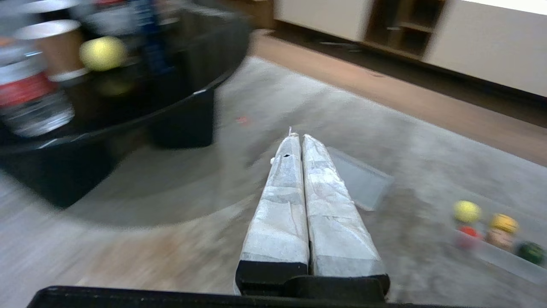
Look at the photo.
**What's the end-to-end length of the fuzzy yellow-green tennis ball located at (103,51) (m)? Reply in plain English.**
The length of the fuzzy yellow-green tennis ball located at (103,51) is about 0.096 m.

**the depth at the fuzzy yellow-green tennis ball located at (103,51) (m)? Reply in plain English.**
Seen from the camera, the fuzzy yellow-green tennis ball located at (103,51) lies at a depth of 0.585 m.

